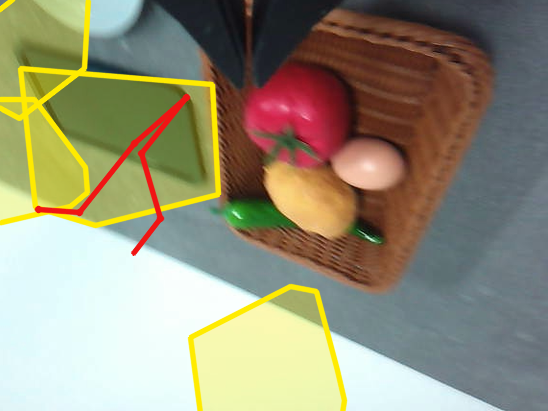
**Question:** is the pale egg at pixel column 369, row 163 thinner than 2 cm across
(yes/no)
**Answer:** No

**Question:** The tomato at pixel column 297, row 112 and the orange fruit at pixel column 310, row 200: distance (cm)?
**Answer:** Approximately 10.6 cm

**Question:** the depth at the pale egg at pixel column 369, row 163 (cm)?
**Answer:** Approximately 35.2 cm

